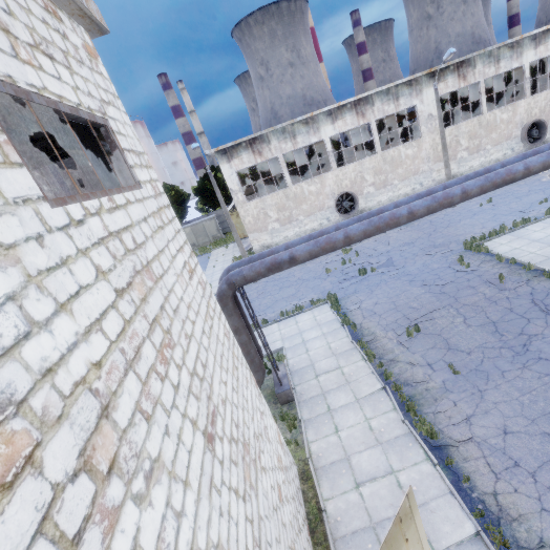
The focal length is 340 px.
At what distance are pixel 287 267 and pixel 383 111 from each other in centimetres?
2332

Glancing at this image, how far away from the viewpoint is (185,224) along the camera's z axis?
51850 millimetres

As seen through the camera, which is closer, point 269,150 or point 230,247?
point 269,150

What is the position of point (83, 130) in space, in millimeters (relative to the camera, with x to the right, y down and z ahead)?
(-3123, -2345, 5941)

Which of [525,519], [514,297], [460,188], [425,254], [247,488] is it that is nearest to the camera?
[247,488]

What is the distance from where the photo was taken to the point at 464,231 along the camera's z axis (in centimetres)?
2108

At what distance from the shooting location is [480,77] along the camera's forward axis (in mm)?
27999

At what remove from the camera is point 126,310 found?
348 cm

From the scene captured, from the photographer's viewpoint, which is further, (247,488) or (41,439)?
(247,488)

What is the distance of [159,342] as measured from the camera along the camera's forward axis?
12.8 feet

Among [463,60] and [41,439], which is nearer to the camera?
[41,439]

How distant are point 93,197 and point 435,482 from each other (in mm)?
9150

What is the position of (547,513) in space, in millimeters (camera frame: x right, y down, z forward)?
(5616, 4924, 6221)

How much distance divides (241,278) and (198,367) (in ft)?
19.8

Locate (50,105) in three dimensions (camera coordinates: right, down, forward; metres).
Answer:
(-2.32, -1.75, 3.81)

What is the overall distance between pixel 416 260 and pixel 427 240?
3.10m

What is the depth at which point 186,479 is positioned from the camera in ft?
10.6

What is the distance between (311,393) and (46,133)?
10.6 metres

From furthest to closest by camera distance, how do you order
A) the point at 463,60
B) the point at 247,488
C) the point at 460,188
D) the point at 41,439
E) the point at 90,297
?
the point at 463,60, the point at 460,188, the point at 247,488, the point at 90,297, the point at 41,439

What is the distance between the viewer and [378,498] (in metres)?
7.82

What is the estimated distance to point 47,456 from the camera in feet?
6.23

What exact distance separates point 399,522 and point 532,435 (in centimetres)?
672

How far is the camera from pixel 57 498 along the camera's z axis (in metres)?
1.84
